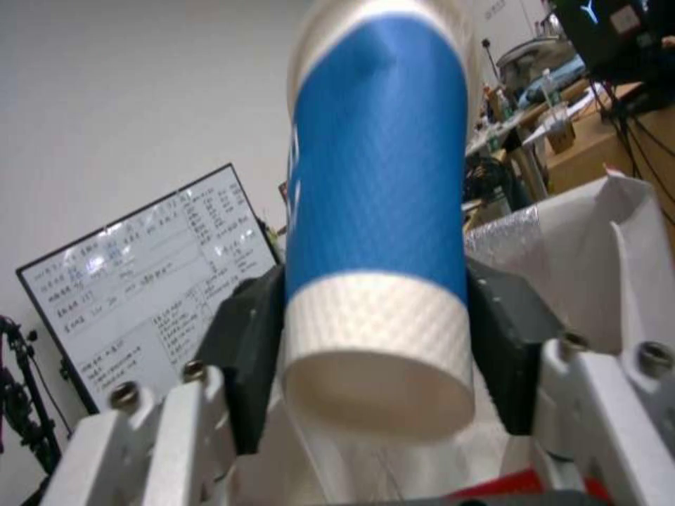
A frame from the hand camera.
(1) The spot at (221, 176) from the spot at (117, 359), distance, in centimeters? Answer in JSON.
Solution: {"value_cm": 129.5}
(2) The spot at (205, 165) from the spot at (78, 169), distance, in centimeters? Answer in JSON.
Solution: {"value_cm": 89.5}
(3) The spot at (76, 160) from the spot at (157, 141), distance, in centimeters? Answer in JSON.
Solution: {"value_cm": 55.5}
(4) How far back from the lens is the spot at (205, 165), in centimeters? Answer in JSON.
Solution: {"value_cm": 289.8}
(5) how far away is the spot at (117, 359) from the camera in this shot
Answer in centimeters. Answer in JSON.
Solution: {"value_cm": 203.1}
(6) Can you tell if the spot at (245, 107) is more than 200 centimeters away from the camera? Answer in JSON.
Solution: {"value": true}
